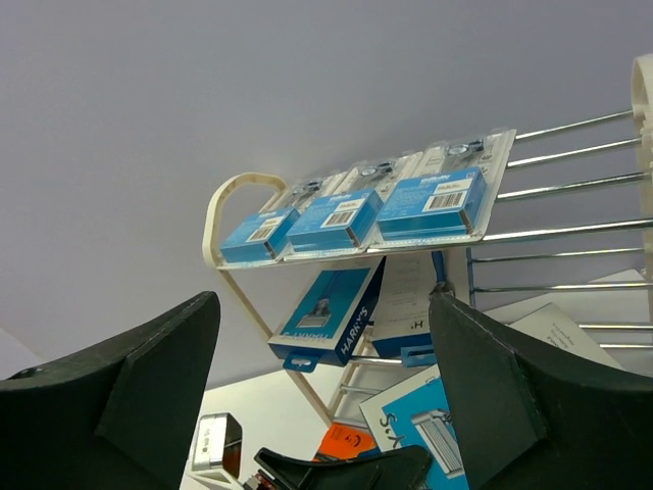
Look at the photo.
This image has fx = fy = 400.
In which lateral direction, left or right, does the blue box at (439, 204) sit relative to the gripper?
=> right
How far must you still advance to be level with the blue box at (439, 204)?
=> about 15.4 centimeters
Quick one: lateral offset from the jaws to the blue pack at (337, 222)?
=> right 1.5 centimeters
